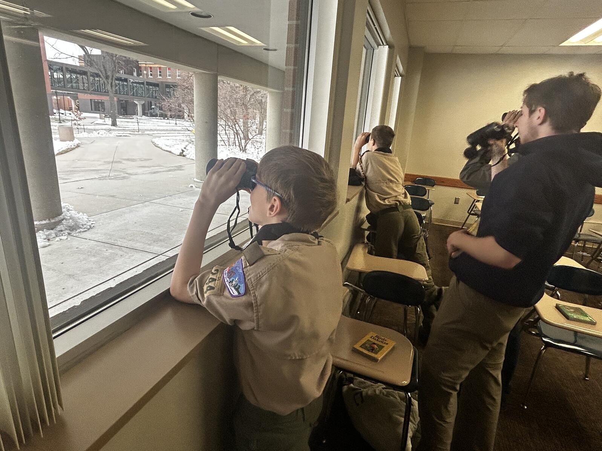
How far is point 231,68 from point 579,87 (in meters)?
1.18

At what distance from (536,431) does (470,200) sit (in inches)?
179

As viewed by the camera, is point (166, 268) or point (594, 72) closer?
point (166, 268)

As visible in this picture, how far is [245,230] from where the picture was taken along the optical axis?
1564 millimetres

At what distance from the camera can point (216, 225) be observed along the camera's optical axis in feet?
4.49

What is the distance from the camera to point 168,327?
86 cm

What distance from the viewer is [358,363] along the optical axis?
1231 mm

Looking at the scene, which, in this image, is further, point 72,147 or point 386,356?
point 386,356

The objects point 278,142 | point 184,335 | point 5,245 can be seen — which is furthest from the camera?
point 278,142

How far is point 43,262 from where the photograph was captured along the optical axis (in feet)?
2.20

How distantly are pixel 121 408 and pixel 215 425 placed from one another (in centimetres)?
52

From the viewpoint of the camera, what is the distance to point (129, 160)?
86cm

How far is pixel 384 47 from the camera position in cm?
324

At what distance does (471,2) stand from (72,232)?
3.64 meters

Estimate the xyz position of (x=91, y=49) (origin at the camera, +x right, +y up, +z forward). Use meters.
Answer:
(-0.40, 0.34, 0.66)

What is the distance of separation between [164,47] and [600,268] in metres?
5.22

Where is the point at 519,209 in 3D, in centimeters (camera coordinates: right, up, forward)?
(70, 5, 111)

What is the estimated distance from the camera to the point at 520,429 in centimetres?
178

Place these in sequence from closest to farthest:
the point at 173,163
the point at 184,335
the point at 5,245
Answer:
the point at 5,245 → the point at 184,335 → the point at 173,163

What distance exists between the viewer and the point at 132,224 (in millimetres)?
920

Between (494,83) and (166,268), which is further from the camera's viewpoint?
(494,83)

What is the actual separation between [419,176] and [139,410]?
5840mm

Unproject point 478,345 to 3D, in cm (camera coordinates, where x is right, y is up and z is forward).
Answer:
(68, -46, 134)
